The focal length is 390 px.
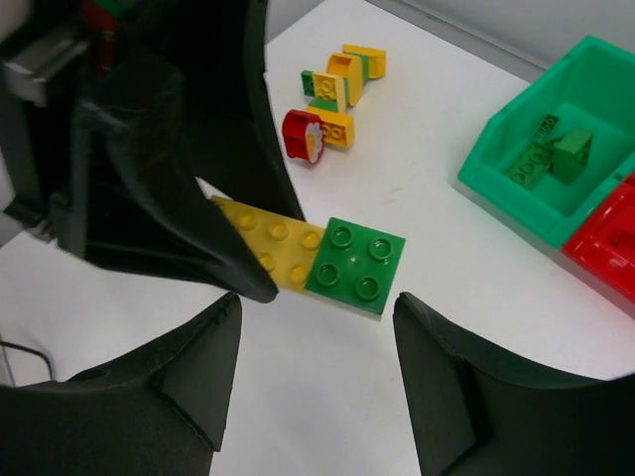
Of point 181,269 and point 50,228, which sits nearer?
point 50,228

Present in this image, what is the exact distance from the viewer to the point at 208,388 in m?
0.104

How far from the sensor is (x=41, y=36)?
0.079m

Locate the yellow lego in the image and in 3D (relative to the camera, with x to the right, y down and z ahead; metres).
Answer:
(273, 243), at (-0.023, 0.001, 0.180)

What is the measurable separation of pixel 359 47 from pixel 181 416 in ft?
1.730

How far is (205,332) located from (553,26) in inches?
22.87

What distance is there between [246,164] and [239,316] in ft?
0.213

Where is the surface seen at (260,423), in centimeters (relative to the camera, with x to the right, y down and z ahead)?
(-5.9, 17.4, 36.8)

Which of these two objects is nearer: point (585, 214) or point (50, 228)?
point (50, 228)

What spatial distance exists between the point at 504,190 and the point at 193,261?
320mm

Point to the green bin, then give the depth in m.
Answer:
(496,188), 0.378 m

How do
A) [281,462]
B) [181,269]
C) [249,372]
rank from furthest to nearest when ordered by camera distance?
1. [249,372]
2. [281,462]
3. [181,269]

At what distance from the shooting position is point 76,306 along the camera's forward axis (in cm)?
47.6

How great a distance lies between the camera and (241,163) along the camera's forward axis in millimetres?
167

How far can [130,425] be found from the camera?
0.062 m

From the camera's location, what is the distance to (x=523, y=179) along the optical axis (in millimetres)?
406

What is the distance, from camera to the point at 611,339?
33.4 centimetres

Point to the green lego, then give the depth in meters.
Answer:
(357,263), 0.153 meters

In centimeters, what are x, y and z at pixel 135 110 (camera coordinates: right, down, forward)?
(-3.8, -2.6, 7.9)

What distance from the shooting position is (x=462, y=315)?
37.1 centimetres
